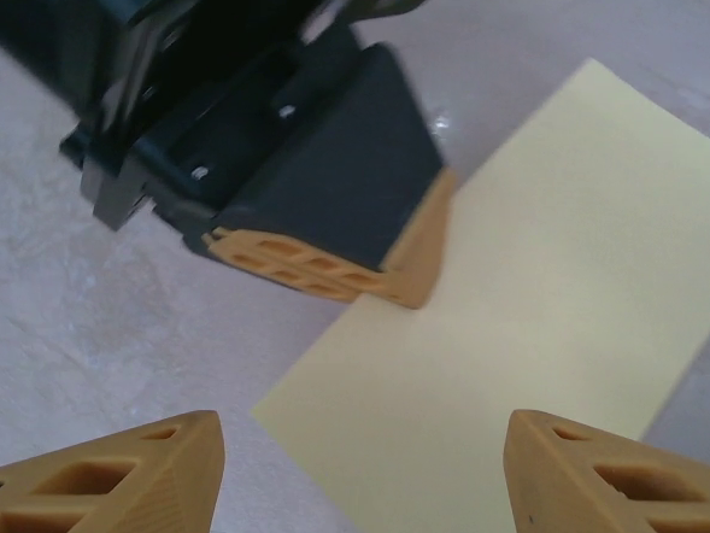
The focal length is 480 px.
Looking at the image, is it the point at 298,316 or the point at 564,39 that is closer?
the point at 298,316

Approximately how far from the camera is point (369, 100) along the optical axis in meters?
0.11

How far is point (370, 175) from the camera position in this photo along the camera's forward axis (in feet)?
0.36

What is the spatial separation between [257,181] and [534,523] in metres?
0.08

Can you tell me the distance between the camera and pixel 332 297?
0.14m

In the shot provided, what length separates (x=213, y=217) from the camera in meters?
0.10

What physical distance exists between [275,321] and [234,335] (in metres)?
0.02

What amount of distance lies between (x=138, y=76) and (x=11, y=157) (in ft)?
0.77

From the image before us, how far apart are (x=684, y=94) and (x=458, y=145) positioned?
10.5 centimetres

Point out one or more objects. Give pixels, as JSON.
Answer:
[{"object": "narrow rectangle", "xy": [521, 324]}]

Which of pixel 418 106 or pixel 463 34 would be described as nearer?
pixel 418 106

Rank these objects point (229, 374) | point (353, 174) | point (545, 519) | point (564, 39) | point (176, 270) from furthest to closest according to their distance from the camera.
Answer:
point (564, 39), point (176, 270), point (229, 374), point (353, 174), point (545, 519)

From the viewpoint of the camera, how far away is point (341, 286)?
130 mm

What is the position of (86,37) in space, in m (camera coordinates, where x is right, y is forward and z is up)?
(-0.038, 0.067, 0.032)

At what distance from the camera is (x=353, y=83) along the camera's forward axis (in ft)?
0.36

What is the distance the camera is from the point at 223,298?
19.8 centimetres

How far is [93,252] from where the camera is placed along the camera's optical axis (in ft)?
0.71

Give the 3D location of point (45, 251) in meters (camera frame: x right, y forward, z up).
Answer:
(-0.145, 0.222, 0.007)
